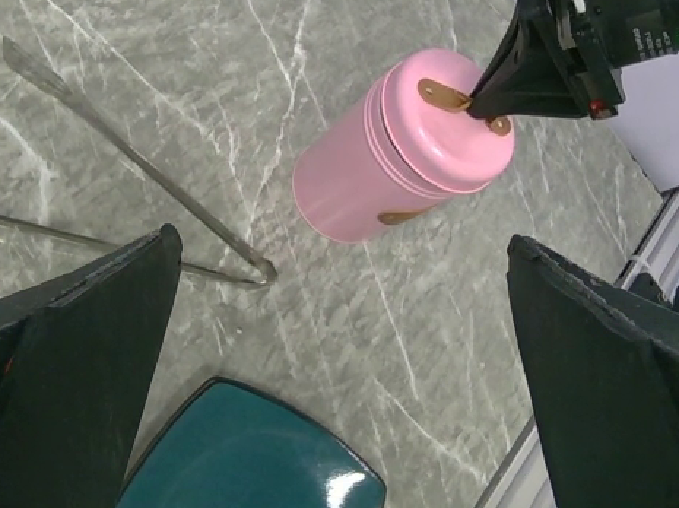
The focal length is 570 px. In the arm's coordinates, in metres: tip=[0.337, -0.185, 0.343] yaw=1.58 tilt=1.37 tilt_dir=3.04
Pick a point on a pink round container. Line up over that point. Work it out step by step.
Pink round container: at (400, 155)
Going straight down, the gripper lands at: (141, 377)
Gap right in the image: about 0.121 m
Gap up in the image: about 0.138 m
Image right, in the arm's axes = (cos(yaw), sin(yaw)) = (cos(1.58), sin(1.58)) = (-0.009, 1.000)
Image up, in the arm's axes = (-sin(yaw), cos(yaw)) = (-1.000, -0.009)
Move = gap right * image right + gap up * image up = 0.121 * (-0.009, 1.000) + 0.138 * (-1.000, -0.009) = (-0.139, 0.120) m
New position = tip + move = (0.337, -0.185) + (-0.139, 0.120) = (0.198, -0.065) m
Distance to move = sqrt((-0.139)^2 + 0.120^2) = 0.184 m
Lined up before moving (within 0.02 m)? 0.184 >= 0.02, so no
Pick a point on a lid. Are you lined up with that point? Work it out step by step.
Lid: at (451, 151)
Going straight down, the gripper lands at: (141, 377)
Gap right in the image: about 0.148 m
Gap up in the image: about 0.139 m
Image right, in the arm's axes = (cos(yaw), sin(yaw)) = (cos(1.58), sin(1.58)) = (-0.009, 1.000)
Image up, in the arm's axes = (-sin(yaw), cos(yaw)) = (-1.000, -0.009)
Move = gap right * image right + gap up * image up = 0.148 * (-0.009, 1.000) + 0.139 * (-1.000, -0.009) = (-0.140, 0.147) m
New position = tip + move = (0.337, -0.185) + (-0.140, 0.147) = (0.197, -0.038) m
Distance to move = sqrt((-0.140)^2 + 0.147^2) = 0.203 m
Lined up (within 0.02 m)? 0.203 >= 0.02, so no
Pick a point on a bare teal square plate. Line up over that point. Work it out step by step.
Bare teal square plate: at (238, 459)
Going straight down, the gripper lands at: (141, 377)
Gap right in the image: about 0.074 m
Gap up in the image: about -0.052 m
Image right, in the arm's axes = (cos(yaw), sin(yaw)) = (cos(1.58), sin(1.58)) = (-0.009, 1.000)
Image up, in the arm's axes = (-sin(yaw), cos(yaw)) = (-1.000, -0.009)
Move = gap right * image right + gap up * image up = 0.074 * (-0.009, 1.000) + (-0.052) * (-1.000, -0.009) = (0.051, 0.074) m
New position = tip + move = (0.337, -0.185) + (0.051, 0.074) = (0.388, -0.111) m
Distance to move = sqrt(0.051^2 + 0.074^2) = 0.090 m
Lined up before moving (within 0.02 m)? 0.090 >= 0.02, so no
